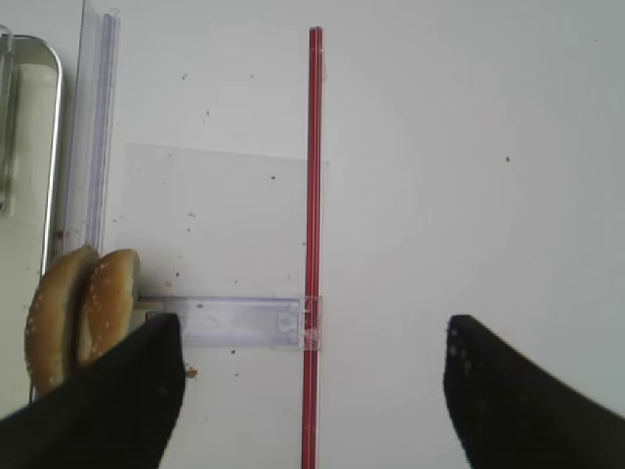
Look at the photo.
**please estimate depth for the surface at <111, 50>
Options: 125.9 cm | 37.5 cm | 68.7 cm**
37.5 cm

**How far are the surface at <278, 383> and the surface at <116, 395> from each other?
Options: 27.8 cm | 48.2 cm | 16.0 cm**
27.8 cm

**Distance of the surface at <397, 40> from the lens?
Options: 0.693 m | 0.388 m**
0.388 m

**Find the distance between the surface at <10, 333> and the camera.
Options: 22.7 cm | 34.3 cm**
34.3 cm

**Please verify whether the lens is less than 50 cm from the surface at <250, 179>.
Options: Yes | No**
Yes

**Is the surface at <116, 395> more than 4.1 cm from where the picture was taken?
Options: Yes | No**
Yes

